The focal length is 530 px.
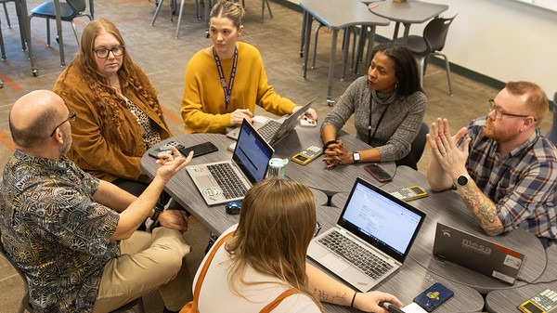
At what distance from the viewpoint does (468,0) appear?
5922mm

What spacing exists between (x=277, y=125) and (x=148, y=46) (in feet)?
12.8

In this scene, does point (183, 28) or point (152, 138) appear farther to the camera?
point (183, 28)

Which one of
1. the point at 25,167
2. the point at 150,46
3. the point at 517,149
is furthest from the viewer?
the point at 150,46

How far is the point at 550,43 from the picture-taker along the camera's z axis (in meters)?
5.35

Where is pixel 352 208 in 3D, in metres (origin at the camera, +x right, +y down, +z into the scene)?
(0.32, 0.22, 2.28)

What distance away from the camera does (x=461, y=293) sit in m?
2.04

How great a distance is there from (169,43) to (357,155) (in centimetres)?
449

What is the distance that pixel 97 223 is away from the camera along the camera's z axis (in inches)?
82.5

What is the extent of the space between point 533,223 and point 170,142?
6.26 feet

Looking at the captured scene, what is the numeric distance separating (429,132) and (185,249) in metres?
1.75

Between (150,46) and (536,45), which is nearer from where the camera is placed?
(536,45)

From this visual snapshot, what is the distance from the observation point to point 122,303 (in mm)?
2307

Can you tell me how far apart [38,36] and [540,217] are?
245 inches

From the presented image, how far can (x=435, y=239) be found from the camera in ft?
7.16

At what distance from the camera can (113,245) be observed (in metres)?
2.35

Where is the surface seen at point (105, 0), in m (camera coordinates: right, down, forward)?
(-2.65, -2.39, 8.09)

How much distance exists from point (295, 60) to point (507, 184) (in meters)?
4.22

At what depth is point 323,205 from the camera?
8.29 feet

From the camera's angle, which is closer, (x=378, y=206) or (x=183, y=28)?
(x=378, y=206)

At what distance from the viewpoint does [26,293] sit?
2.19 metres

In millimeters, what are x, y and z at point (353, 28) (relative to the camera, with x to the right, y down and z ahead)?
(851, -1458, 6020)

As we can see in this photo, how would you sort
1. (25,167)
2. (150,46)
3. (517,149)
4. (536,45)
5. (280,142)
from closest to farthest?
1. (25,167)
2. (517,149)
3. (280,142)
4. (536,45)
5. (150,46)
